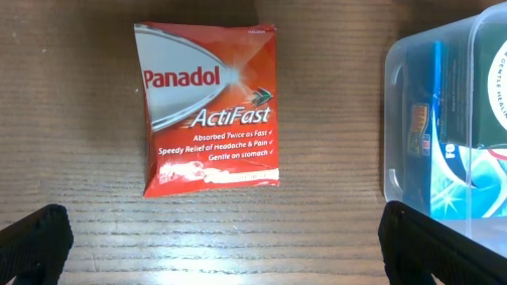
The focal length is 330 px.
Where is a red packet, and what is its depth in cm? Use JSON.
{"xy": [207, 63], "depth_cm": 15.4}
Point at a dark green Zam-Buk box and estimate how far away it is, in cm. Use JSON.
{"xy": [495, 88], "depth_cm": 15.6}
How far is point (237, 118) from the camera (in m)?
0.157
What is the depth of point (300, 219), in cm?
20.0
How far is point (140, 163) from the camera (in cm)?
18.4
